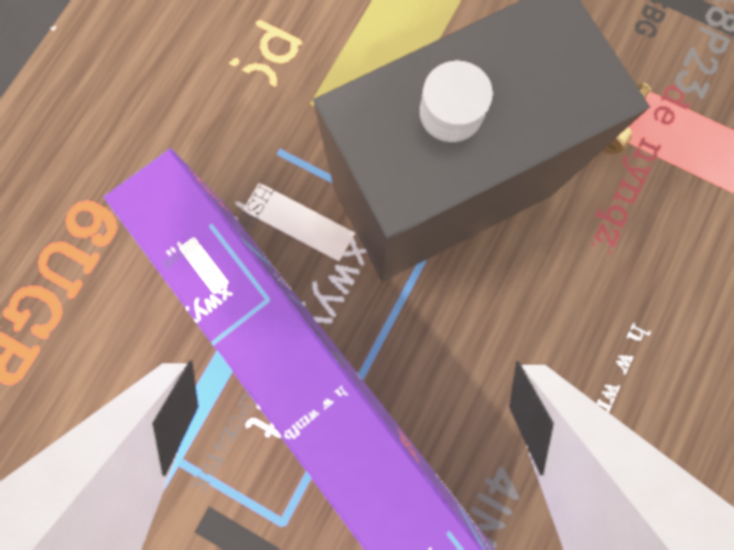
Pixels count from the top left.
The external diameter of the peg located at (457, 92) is 1.4cm.
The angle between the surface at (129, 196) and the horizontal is 0°.
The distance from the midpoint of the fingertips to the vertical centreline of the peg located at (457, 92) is 6.1cm.
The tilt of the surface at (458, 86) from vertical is 90°.
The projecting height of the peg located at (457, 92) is 0.8cm.
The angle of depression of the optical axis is 80°.
